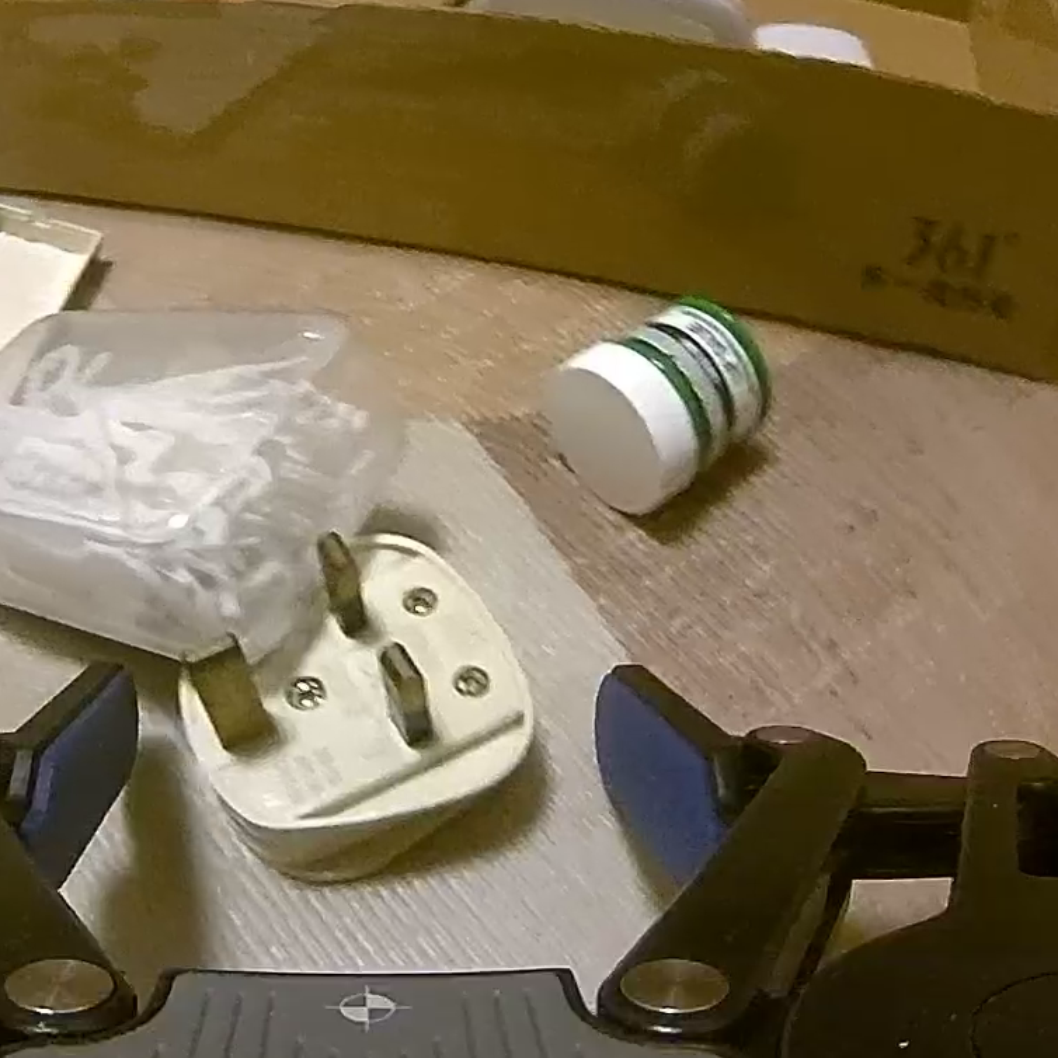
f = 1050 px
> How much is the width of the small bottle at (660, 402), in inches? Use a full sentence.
The real-world width of the small bottle at (660, 402) is close to 1.1 in.
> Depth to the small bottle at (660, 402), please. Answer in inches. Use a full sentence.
Measured from the camera, the small bottle at (660, 402) is 6.9 in away.
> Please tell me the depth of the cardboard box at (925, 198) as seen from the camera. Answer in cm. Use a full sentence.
Seen from the camera, the cardboard box at (925, 198) lies at a depth of 18.8 cm.
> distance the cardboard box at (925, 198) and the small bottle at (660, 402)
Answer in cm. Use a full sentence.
The direct distance between the cardboard box at (925, 198) and the small bottle at (660, 402) works out to 7.6 cm.
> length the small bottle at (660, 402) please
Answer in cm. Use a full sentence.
The true length of the small bottle at (660, 402), not its pixel size, is 4.2 cm.
